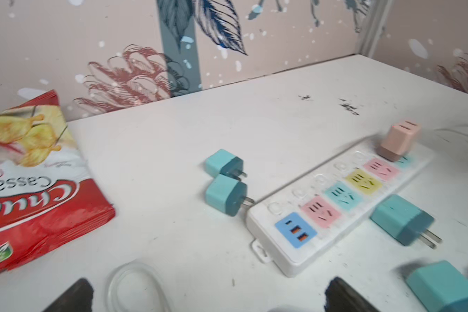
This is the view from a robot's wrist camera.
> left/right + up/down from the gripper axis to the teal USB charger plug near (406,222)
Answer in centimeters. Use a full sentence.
The in-plane displacement from the gripper axis to the teal USB charger plug near (406,222) amounts to 23 cm to the right and 10 cm down.
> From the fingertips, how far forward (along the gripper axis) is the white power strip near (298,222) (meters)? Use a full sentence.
Along where the gripper points, the separation between its tips and the white power strip near (298,222) is 0.14 m.
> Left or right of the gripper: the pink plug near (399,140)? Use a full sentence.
The pink plug near (399,140) lies to the gripper's right.
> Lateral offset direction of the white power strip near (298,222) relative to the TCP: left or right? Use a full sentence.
Relative to the gripper, the white power strip near (298,222) is on the right.
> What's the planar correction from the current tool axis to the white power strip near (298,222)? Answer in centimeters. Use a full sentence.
Aligning the claw with the white power strip near (298,222) in the gripper's own frame takes 11 cm to the right and 10 cm down.
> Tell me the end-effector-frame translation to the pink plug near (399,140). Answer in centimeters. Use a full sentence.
The hand-frame displacement from the fingertips to the pink plug near (399,140) is 26 cm to the right, 4 cm down and 23 cm forward.
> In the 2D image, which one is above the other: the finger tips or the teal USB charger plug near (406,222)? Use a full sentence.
The teal USB charger plug near (406,222) appears above the finger tips in the 2D image.
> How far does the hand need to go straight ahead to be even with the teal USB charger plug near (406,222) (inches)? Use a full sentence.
The forward offset of the teal USB charger plug near (406,222) from the gripper's fingertips along the gripper's axis is 6 in.
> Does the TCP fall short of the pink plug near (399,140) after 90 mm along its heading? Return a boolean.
true
